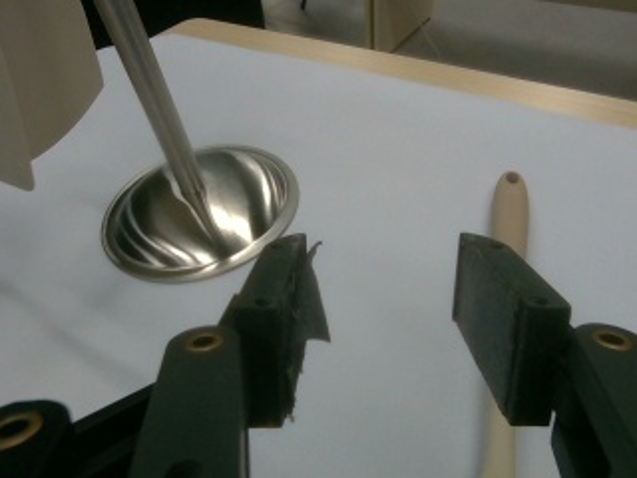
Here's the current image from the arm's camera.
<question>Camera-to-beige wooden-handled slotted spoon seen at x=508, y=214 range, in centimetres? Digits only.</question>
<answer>27.2</answer>
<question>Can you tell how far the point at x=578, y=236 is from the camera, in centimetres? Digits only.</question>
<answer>27.3</answer>
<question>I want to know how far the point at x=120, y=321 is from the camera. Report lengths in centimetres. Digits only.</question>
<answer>27.2</answer>
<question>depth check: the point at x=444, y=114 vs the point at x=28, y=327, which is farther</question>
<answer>point at x=444, y=114</answer>
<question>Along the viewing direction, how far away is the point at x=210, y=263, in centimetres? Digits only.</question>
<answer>29.2</answer>
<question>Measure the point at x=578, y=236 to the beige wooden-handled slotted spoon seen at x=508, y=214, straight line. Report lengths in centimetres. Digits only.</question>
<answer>5.0</answer>
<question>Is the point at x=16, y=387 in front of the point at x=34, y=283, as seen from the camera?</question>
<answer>yes</answer>
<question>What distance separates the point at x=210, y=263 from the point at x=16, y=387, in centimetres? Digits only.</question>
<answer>12.4</answer>
